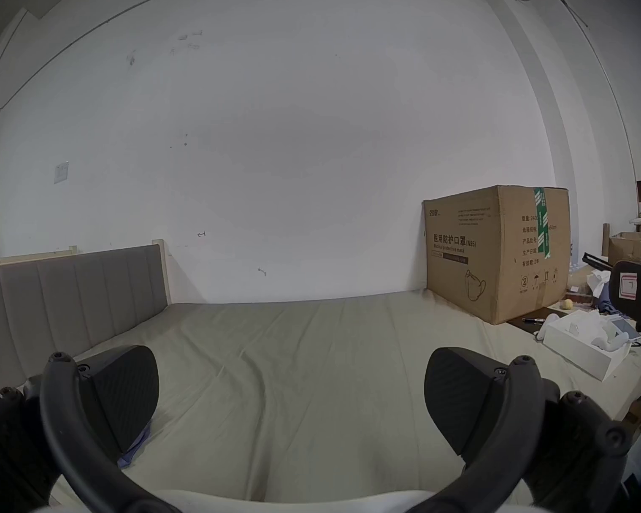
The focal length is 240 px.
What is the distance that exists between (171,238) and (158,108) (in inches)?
34.75

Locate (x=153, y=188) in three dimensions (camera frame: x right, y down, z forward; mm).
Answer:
(-1004, -393, 1168)

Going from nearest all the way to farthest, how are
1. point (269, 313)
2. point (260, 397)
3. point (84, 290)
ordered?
point (260, 397), point (84, 290), point (269, 313)

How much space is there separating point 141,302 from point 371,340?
1.05 metres

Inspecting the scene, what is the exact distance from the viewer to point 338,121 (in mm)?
1195

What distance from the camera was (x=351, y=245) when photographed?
128.6cm

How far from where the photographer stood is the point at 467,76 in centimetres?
119.3

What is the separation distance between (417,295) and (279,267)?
75.2 cm

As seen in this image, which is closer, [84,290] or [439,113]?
[84,290]

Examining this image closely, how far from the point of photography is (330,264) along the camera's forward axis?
129.1cm

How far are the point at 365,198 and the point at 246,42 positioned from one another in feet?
4.26

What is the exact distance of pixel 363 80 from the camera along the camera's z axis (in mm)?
1167

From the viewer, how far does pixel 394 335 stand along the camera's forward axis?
788 mm

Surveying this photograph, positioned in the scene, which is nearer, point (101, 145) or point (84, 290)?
point (84, 290)

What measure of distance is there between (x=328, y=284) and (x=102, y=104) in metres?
2.13

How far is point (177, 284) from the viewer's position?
1.25 m

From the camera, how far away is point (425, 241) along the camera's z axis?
4.296 ft

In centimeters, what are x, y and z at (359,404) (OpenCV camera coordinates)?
(9.2, 32.5, 46.4)

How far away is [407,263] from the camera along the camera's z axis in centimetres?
131.8

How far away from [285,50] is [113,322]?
1.76 meters

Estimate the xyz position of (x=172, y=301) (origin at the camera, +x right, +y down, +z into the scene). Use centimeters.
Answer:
(-88.2, 29.5, 125.6)

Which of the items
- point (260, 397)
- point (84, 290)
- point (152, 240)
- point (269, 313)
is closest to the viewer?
point (260, 397)

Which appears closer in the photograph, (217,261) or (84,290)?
(84,290)
